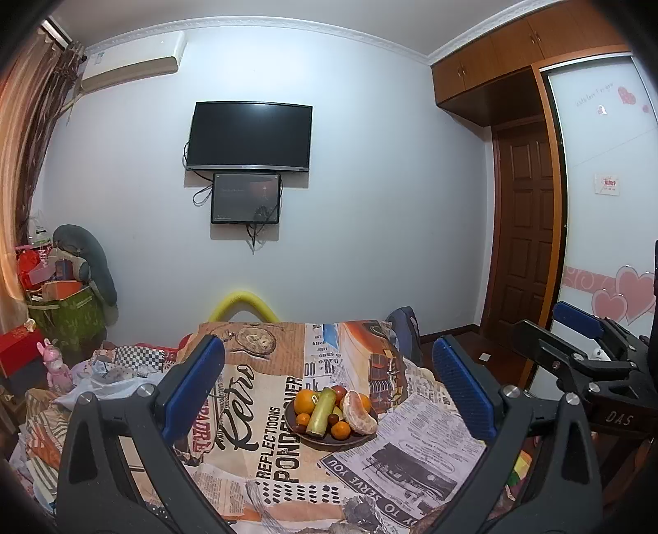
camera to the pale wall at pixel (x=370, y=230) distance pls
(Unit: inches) 65.2
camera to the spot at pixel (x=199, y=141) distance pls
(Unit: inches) 46.1
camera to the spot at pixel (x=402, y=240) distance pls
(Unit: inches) 68.8
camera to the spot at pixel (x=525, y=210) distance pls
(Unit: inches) 62.5
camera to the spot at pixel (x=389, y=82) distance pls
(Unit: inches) 59.7
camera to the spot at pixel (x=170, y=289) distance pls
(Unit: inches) 51.6
